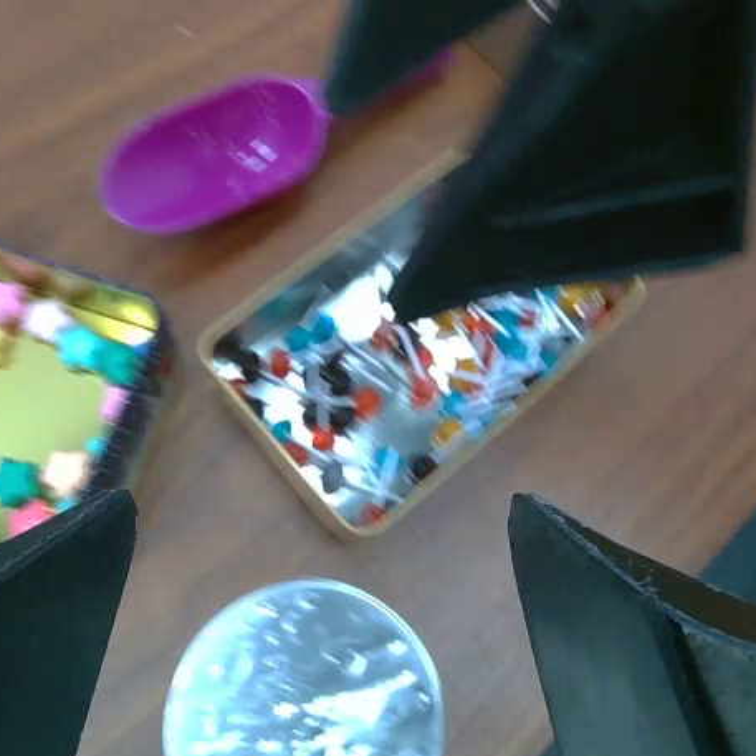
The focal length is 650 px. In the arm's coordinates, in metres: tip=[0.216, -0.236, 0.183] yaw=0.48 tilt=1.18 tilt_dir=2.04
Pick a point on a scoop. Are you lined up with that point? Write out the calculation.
Scoop: at (215, 156)
Going straight down, the gripper lands at: (322, 572)
Offset right in the picture ≈ -0.063 m
Offset up in the picture ≈ 0.218 m
Picture right, in the arm's axes = (cos(yaw), sin(yaw)) = (cos(0.48), sin(0.48)) = (0.887, 0.462)
Picture up, in the arm's axes = (-sin(yaw), cos(yaw)) = (-0.462, 0.887)
Move = offset right × picture right + offset up × picture up = -0.063 × (0.887, 0.462) + 0.218 × (-0.462, 0.887) = (-0.157, 0.164) m
New position = tip + move = (0.216, -0.236) + (-0.157, 0.164) = (0.059, -0.072) m
Length of the move = √((-0.157)² + 0.164²) = 0.227 m
Lined up (within 0.02 m)? 0.227 ≥ 0.02, so no
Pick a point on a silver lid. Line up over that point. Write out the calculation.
Silver lid: at (306, 690)
Going straight down, the gripper lands at: (322, 572)
Offset right in the picture ≈ -0.003 m
Offset up in the picture ≈ -0.043 m
Picture right, in the arm's axes = (cos(yaw), sin(yaw)) = (cos(0.48), sin(0.48)) = (0.887, 0.462)
Picture up, in the arm's axes = (-sin(yaw), cos(yaw)) = (-0.462, 0.887)
Move = offset right × picture right + offset up × picture up = -0.003 × (0.887, 0.462) + (-0.043) × (-0.462, 0.887) = (0.017, -0.040) m
New position = tip + move = (0.216, -0.236) + (0.017, -0.040) = (0.233, -0.276) m
Length of the move = √(0.017² + (-0.040)²) = 0.043 m
Already lined up (within 0.02 m)? 0.043 ≥ 0.02, so no
